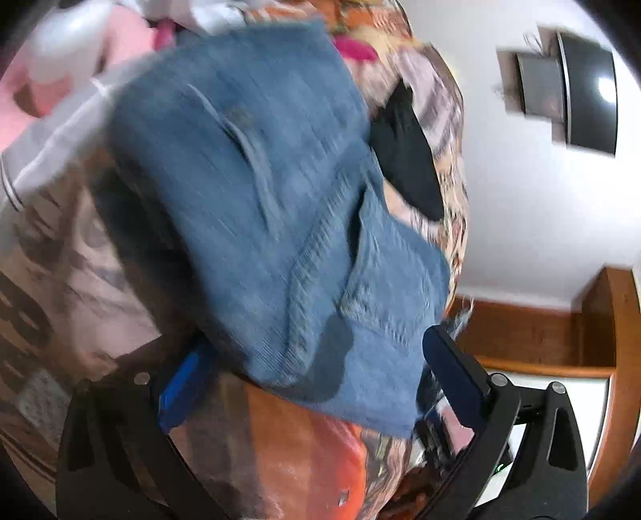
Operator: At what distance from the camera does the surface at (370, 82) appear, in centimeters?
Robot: around 24.6cm
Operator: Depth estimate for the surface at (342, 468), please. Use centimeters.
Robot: around 10.7cm
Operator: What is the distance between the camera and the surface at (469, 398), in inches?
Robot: around 2.6in
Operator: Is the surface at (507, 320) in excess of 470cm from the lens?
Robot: no
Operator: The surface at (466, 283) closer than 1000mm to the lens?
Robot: no
